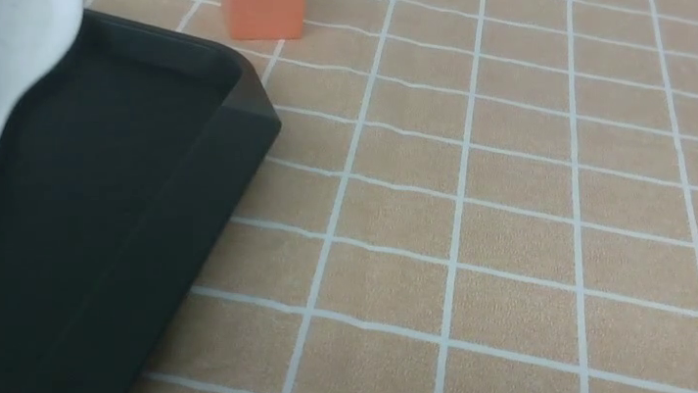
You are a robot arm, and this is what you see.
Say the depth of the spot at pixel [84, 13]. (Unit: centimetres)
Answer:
Approximately 41.1 cm
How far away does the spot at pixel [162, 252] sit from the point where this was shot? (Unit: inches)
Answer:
Approximately 11.2 in
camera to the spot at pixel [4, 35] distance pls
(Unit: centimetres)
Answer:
Approximately 38.0 cm
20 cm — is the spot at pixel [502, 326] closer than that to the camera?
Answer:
No
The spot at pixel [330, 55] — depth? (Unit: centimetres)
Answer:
Approximately 44.3 cm
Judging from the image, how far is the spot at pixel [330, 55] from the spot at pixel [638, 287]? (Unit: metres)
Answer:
Approximately 0.190 m
